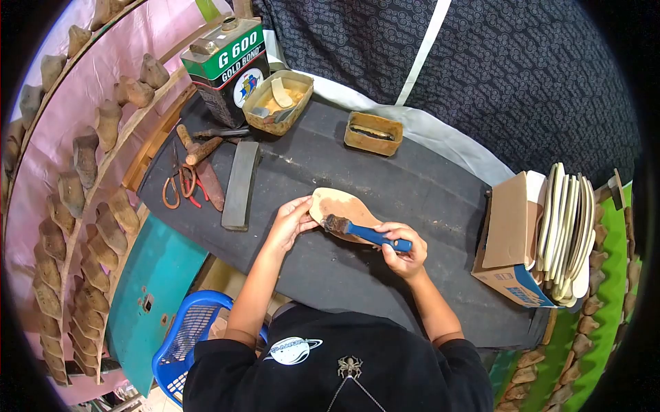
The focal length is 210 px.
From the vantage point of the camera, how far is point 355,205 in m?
0.41

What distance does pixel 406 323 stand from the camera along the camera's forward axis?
37.5 centimetres

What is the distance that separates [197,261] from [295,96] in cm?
62.0

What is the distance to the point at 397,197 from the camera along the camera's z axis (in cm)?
49.7

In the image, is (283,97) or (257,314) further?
(283,97)

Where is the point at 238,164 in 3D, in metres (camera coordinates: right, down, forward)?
(-0.185, -0.091, 0.428)

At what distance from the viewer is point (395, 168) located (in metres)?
0.49

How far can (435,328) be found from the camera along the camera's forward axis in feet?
1.04

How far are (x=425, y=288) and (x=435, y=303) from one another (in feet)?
0.15

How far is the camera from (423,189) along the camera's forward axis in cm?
48.9

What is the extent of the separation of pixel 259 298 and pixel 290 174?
0.29 meters

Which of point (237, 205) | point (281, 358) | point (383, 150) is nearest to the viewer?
point (281, 358)

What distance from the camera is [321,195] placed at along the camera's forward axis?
411 millimetres

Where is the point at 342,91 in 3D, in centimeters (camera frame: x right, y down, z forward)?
(6.0, -38.9, 63.8)

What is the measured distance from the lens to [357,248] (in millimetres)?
430

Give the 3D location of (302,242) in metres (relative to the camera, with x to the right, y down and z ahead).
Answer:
(-0.044, 0.072, 0.422)

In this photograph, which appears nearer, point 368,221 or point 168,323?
point 368,221

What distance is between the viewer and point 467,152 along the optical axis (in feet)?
2.22

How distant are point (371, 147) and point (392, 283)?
0.30 m

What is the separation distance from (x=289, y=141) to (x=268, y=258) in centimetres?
30.5

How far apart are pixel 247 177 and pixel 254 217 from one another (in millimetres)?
85

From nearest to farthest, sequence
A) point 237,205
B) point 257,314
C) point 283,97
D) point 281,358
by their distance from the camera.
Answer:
1. point 281,358
2. point 257,314
3. point 237,205
4. point 283,97

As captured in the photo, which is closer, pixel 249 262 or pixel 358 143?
pixel 249 262
